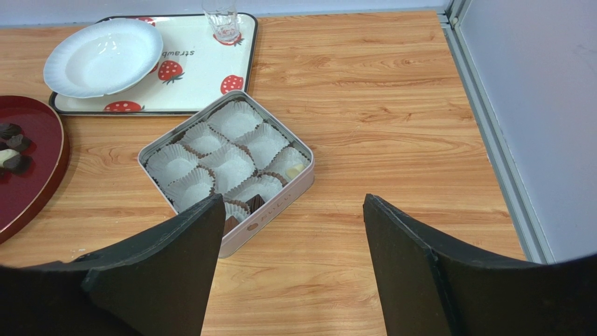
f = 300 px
Measured left/right from the fingertips, the square silver tin at pixel (277, 208) sits 2.2 cm to the left.
The forward offset of the square silver tin at pixel (277, 208) from the gripper's fingertips along the tool axis is 12.9 cm.
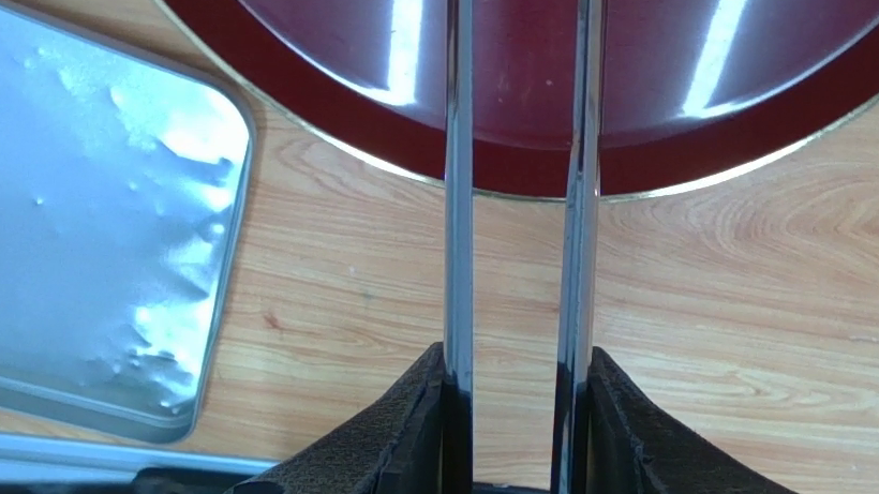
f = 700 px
Measured left/right from the fingertips, the silver tin lid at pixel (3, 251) sits 21.2 cm to the left.
The forward offset of the silver tin lid from the gripper's fingertips along the tool axis is 10.4 cm.
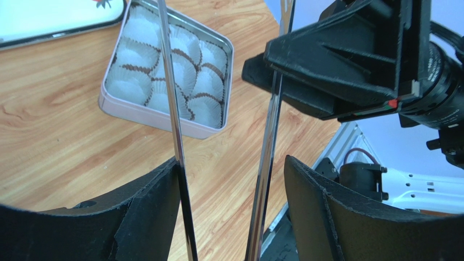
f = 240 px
Measured left/right from the fingertips, the square tin at pixel (147, 115) sits 12.4 cm to the left.
The forward offset of the square tin at pixel (147, 115) from the gripper's fingertips along the tool axis is 14.8 cm.
